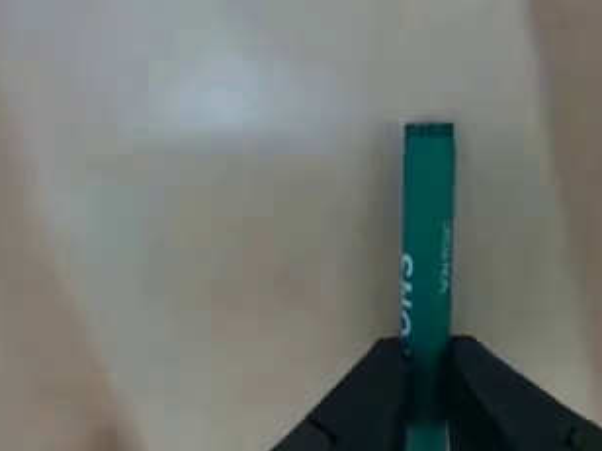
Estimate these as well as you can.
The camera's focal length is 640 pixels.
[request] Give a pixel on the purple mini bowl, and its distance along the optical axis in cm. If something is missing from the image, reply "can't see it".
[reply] can't see it
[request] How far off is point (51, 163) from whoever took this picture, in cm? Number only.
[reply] 11.3
